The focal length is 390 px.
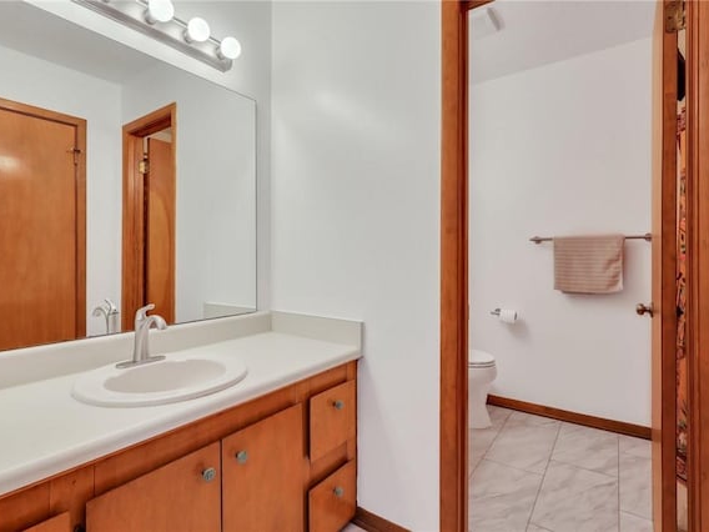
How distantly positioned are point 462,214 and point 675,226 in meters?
0.61

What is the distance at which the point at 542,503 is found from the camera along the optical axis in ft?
5.79

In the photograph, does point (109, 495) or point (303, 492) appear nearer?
point (109, 495)

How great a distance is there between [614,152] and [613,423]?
5.47ft

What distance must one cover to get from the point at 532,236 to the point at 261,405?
88.9 inches

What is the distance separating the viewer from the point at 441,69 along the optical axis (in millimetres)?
1399

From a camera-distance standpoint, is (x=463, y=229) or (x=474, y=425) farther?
(x=474, y=425)

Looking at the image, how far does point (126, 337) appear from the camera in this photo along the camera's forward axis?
4.39 feet

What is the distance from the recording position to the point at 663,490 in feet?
4.03

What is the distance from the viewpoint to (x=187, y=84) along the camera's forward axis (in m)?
1.56

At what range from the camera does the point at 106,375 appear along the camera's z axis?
114cm

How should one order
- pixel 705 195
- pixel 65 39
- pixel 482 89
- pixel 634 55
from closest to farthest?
pixel 705 195 → pixel 65 39 → pixel 634 55 → pixel 482 89

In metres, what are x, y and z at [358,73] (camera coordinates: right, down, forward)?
(0.02, -0.78, 1.60)

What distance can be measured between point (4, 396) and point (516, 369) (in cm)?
278

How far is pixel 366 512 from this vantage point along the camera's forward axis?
1593 millimetres

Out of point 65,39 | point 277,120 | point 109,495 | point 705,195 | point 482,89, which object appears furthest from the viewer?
point 482,89

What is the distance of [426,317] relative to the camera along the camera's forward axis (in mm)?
1450

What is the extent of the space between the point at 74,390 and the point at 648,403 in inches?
113

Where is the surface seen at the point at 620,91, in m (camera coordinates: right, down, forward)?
(1.61, -1.06, 2.43)

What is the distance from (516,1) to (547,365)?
86.2 inches

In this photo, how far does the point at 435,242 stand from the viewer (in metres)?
1.43

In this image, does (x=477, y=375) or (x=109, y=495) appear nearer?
(x=109, y=495)

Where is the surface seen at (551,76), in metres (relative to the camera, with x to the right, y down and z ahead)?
(1.31, -1.26, 2.65)
